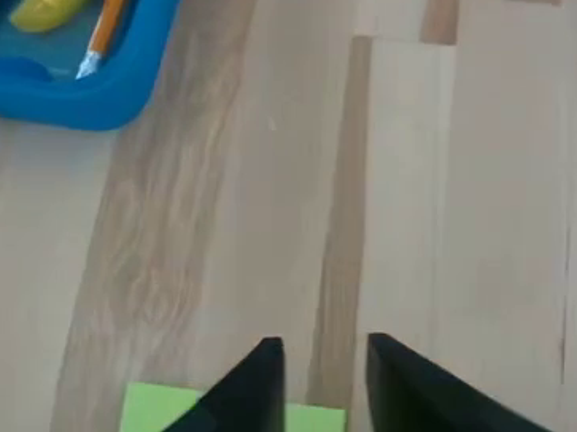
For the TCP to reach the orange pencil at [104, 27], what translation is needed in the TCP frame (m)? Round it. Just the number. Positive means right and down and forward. [-0.08, -0.08, 0.14]
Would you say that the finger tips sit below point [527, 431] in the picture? no
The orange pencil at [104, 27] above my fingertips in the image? yes
